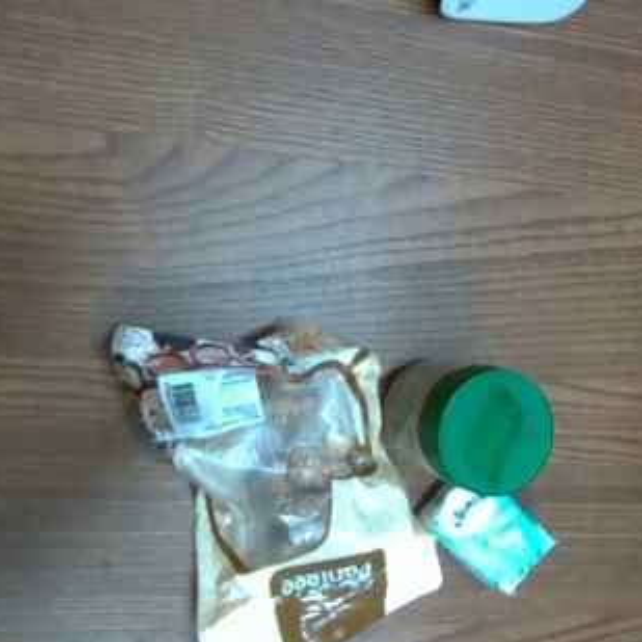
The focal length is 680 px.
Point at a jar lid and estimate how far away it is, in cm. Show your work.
Pixel: (485, 414)
Endpoints: (418, 430), (553, 430)
Size in pixels = 553 - 418 = 135 px
True size ≈ 7.0 cm
Depth = focal length · true size / size in pixels = 680 · 7.0 / 135 = 35.3 cm
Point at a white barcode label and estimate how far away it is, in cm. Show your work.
Pixel: (212, 402)
Endpoints: (167, 409), (259, 391)
Size in pixels = √((259 - 167)² + (409 - 391)²) = 94 px
True size ≈ 4.8 cm
Depth = focal length · true size / size in pixels = 680 · 4.8 / 94 = 34.7 cm
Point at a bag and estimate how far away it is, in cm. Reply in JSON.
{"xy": [260, 414], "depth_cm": 35.2}
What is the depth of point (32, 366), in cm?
36.4
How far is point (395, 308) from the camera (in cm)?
41.2
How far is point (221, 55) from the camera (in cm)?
37.4
